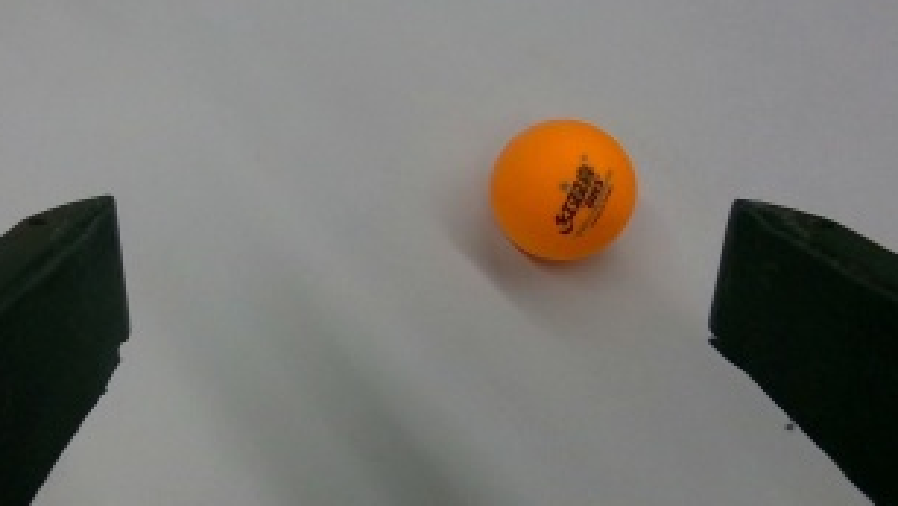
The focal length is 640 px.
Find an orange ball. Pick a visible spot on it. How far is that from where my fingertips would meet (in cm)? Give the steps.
Where the fingertips would meet: at (414, 220), depth: about 11.2 cm
Orange ball: at (560, 179), depth: about 16.3 cm
Ahead = object depth - fingertip depth = 16.3 - 11.2 = 5.1 cm
Right of the fingertips: about 4.1 cm
Down from the fingertips: about -0.7 cm
Straight-line distance = sqrt(ahead^2 + right^2 + down^2) = sqrt(5.1^2 + 4.1^2 + (-0.7)^2) = 6.6 cm
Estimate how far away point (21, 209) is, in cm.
19.4
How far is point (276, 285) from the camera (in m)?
0.185
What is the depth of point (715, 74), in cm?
22.8
